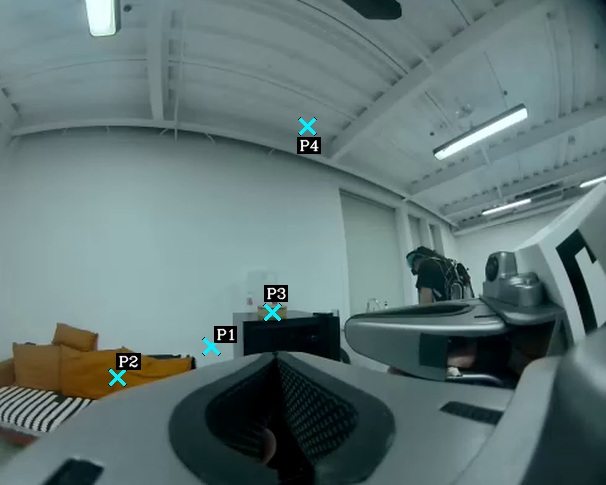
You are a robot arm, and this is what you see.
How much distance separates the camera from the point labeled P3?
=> around 2.4 feet
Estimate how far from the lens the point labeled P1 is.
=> around 4.0 feet
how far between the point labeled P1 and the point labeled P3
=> around 3.0 feet
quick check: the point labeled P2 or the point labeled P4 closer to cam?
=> the point labeled P2
